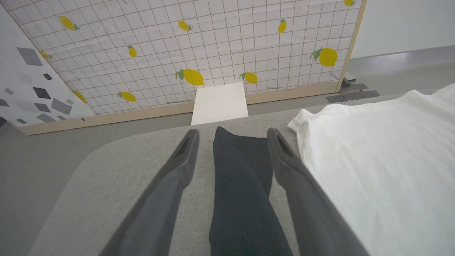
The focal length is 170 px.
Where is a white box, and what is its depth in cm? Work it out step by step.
Position in the image: (220, 102)
Edge pixels: (193, 107), (245, 99)
Apparent span = sqrt((245 - 193)^2 + (107 - 99)^2) = 53 px
Actual span: about 22.5 cm
Distance from the camera = focal length * actual span / apparent span = 170 * 22.5 / 53 = 72.2 cm
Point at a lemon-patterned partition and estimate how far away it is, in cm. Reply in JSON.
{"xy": [213, 46], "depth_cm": 70.1}
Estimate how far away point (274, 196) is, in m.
0.21
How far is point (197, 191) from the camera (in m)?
0.23
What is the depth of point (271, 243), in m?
0.17
